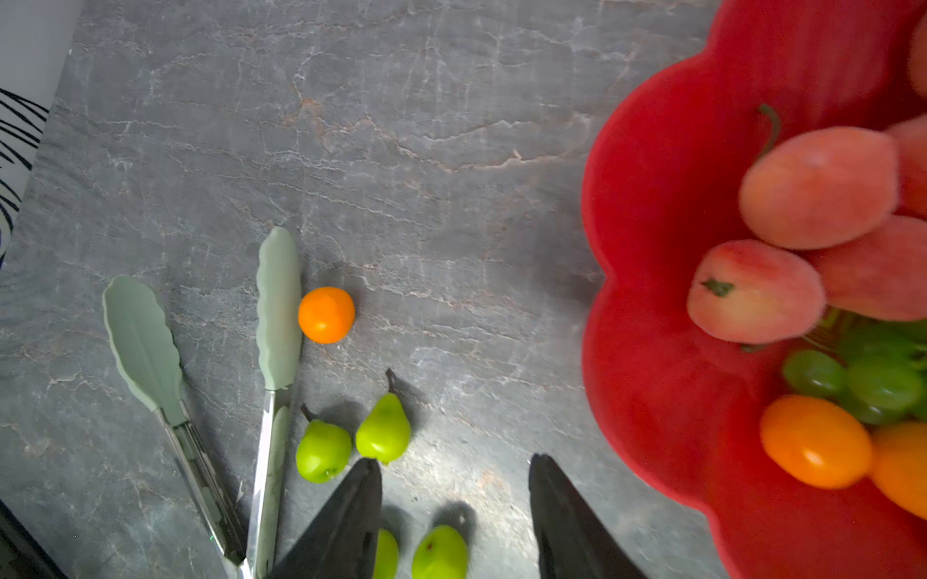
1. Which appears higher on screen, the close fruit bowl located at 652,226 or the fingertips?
the close fruit bowl located at 652,226
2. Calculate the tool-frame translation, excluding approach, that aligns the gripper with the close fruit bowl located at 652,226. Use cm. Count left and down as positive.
-9.0, -4.5
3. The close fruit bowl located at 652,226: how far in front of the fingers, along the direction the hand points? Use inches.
3.3
